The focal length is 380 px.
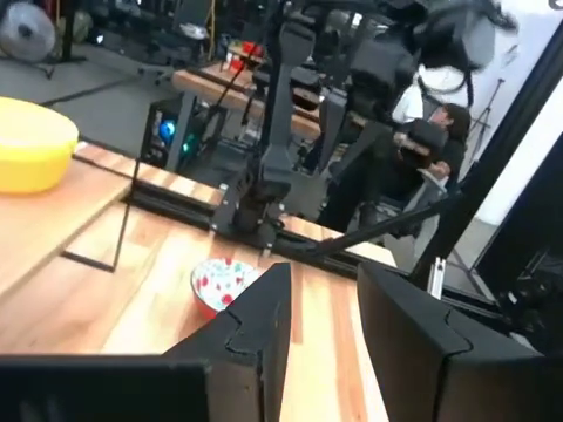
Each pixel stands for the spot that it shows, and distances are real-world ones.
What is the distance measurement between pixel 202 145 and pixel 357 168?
1.258 metres

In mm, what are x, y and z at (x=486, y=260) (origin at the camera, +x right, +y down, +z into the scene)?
(1659, 404, 3006)

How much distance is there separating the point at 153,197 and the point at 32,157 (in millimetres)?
379

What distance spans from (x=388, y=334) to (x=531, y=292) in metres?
0.836

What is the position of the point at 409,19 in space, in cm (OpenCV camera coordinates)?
(14.5, -21.6, 42.2)

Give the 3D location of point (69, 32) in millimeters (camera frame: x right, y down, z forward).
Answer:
(-2157, -1824, 3922)

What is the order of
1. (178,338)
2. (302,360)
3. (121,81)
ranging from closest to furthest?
(178,338) < (302,360) < (121,81)

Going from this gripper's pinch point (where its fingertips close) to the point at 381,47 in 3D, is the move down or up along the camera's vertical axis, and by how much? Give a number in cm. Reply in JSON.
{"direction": "up", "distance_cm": 18.2}

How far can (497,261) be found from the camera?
2875 mm

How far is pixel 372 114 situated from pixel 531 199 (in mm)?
2902

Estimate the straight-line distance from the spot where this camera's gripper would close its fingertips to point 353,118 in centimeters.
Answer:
34.2

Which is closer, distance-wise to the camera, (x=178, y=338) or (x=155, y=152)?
(x=178, y=338)

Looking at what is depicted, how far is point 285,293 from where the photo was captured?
0.279ft

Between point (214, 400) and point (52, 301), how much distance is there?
1.688ft

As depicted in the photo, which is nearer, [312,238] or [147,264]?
[147,264]

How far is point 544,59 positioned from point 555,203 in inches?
95.63

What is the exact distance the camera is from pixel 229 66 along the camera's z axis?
258.8cm

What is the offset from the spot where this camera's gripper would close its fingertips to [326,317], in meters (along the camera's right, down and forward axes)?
(0.061, 0.154, 0.511)

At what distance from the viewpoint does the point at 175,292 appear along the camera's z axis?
0.551m

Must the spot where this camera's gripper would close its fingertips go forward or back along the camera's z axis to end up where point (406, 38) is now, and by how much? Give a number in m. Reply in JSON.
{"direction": "forward", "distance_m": 0.306}

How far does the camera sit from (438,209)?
2.215ft

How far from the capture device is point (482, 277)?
2.992 metres

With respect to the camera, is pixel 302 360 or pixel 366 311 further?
pixel 302 360

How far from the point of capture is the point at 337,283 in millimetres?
721

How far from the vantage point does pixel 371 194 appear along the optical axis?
7.397ft

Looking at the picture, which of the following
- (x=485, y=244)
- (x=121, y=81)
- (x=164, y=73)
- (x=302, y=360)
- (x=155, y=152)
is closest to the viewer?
(x=302, y=360)

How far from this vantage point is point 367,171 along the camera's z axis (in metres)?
2.208
